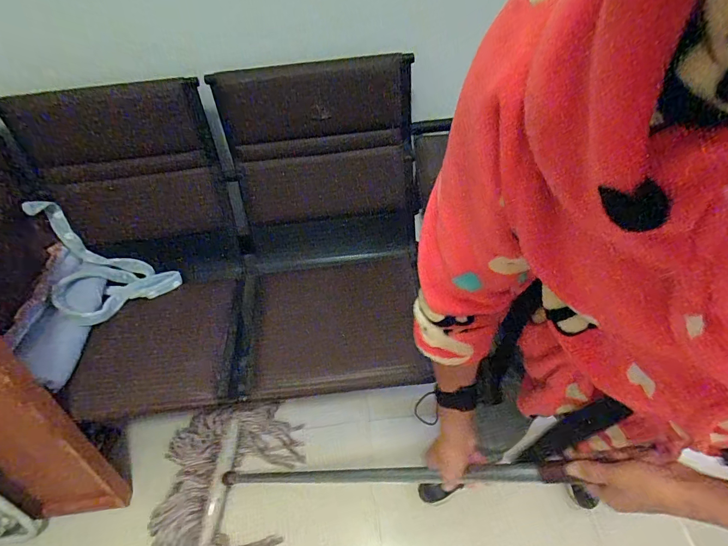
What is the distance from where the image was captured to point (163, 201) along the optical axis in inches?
49.85

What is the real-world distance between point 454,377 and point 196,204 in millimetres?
1107

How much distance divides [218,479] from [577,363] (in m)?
1.197

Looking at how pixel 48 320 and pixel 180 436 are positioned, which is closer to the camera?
pixel 48 320

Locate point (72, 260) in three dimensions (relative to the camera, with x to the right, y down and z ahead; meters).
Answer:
(-0.932, -0.041, 1.231)

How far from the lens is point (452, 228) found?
1.081ft

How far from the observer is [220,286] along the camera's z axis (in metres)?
1.403

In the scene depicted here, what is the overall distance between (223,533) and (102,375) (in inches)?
23.33

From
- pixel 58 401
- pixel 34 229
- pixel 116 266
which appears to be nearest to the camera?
pixel 58 401

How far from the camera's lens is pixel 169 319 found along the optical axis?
51.08 inches

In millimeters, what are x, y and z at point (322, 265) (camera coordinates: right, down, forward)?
(-142, -27, 1330)

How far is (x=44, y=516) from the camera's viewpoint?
3.983 ft

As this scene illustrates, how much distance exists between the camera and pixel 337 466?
1280 mm

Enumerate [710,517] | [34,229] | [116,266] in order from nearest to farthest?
[710,517]
[34,229]
[116,266]

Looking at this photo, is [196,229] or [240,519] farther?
[196,229]

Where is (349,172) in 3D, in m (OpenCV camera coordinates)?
(-0.048, -0.323, 1.238)

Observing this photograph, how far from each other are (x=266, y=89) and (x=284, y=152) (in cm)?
19.1

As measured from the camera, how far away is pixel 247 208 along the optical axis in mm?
1363

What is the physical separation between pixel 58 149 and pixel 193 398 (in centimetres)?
81.2

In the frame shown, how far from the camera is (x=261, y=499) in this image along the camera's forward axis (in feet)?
4.000

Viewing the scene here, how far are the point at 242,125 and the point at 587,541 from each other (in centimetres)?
170.5

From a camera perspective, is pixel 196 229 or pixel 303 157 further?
pixel 196 229

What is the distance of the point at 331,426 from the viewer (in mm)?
1360
